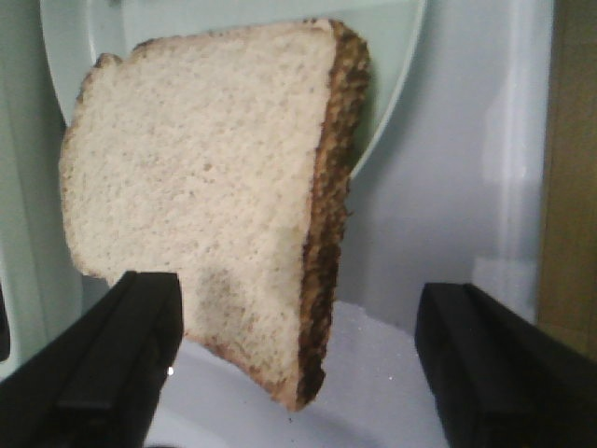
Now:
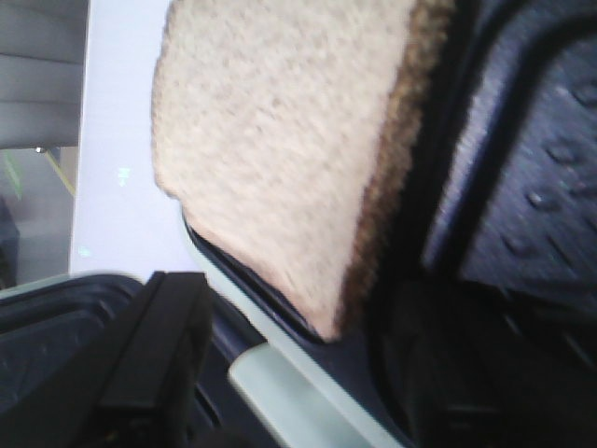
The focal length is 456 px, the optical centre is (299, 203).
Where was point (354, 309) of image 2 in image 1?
moved
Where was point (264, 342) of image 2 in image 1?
out of view
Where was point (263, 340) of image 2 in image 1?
out of view
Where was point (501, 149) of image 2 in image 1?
out of view
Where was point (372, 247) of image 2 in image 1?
moved
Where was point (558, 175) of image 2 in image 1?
out of view
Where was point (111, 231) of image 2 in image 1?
out of view
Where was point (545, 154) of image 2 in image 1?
out of view
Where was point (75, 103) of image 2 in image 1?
out of view
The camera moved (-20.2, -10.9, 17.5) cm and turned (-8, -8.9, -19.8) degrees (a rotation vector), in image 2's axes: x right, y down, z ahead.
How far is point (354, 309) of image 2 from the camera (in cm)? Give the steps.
Match in image 1: it moved, so can't triangulate
Estimated depth ≈ 13.6 cm
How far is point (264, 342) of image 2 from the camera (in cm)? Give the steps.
Match in image 1: out of view, so can't triangulate
Estimated depth ≈ 17.7 cm
